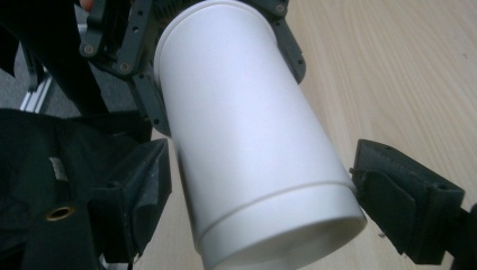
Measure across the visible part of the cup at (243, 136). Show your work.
Actual size: about 5.0 cm
Edges: (178, 160), (313, 112)
Size in pixels = sqrt((313 - 178)^2 + (160 - 112)^2) = 143 px
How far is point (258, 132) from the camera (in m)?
0.072
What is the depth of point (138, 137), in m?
0.429
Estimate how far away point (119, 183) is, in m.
0.061
